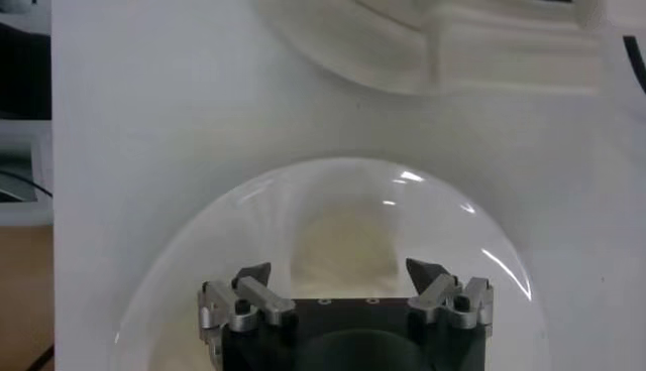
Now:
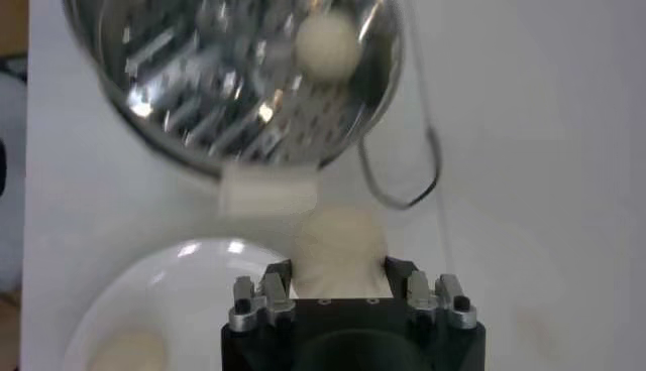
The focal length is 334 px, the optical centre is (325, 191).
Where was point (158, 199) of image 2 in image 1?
[263, 88]
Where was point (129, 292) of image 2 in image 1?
[217, 244]
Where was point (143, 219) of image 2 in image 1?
[239, 121]
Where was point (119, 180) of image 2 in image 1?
[200, 51]
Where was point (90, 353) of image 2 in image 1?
[157, 339]
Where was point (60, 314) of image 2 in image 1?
[111, 267]
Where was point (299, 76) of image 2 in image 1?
out of view
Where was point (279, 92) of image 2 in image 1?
out of view
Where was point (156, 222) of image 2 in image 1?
[260, 128]
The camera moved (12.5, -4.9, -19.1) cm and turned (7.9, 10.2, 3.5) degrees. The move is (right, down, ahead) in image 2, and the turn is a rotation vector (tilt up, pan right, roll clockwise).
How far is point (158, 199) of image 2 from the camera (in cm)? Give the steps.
In image 1: (263, 88)
Lens distortion: small
Corrected for the turn = (263, 88) rotated by (-7.9, -10.2, -3.5) degrees = (197, 139)
Disparity in y = 139 - 199 = -60 px
Pixels from centre = 139 - 191 = -52 px
Depth = (focal length * move down - pixels from centre * move ahead) / disparity = (334 * (-4.9) - (-52) * (-19.1)) / (-60) = (-1636.6 - 993.2) / (-60) = -2629.8 / (-60) = 43.8 cm
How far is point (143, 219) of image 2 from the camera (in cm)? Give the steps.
In image 1: (239, 121)
Lens distortion: small
Corrected for the turn = (239, 121) rotated by (-7.9, -10.2, -3.5) degrees = (171, 173)
Disparity in y = 173 - 219 = -46 px
Pixels from centre = 173 - 191 = -18 px
Depth = (focal length * move down - pixels from centre * move ahead) / disparity = (334 * (-4.9) - (-18) * (-19.1)) / (-46) = (-1636.6 - 343.8) / (-46) = -1980.4 / (-46) = 43.1 cm
